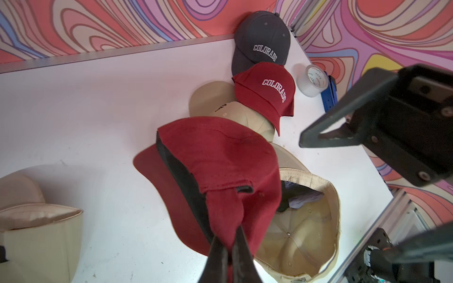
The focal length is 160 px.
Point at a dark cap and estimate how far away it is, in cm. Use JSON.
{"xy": [262, 35], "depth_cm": 46.6}
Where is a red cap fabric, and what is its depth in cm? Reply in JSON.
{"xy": [265, 85], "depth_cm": 40.7}
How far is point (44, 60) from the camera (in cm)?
35.7
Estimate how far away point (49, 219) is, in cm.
21.8
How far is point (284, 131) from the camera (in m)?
0.491
